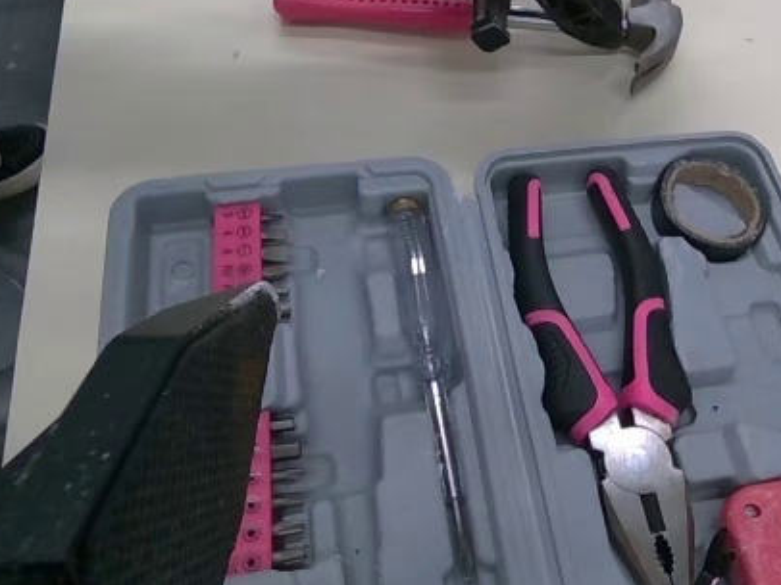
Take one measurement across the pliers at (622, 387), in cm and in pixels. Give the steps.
Physical span ≈ 4.7 cm
Edges: (545, 407), (683, 373)
Span in pixels = √((683 - 545)² + (407 - 373)²) = 142 px
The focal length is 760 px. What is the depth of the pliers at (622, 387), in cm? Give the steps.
Distance = focal length × physical span / span in pixels = 760 × 4.7 / 142 = 25.2 cm
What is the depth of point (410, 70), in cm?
32.5
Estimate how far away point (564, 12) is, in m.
0.306
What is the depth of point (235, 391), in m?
0.086
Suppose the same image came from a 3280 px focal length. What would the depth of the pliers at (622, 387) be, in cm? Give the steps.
Distance = focal length × physical span / span in pixels = 3280 × 4.7 / 142 = 108.6 cm
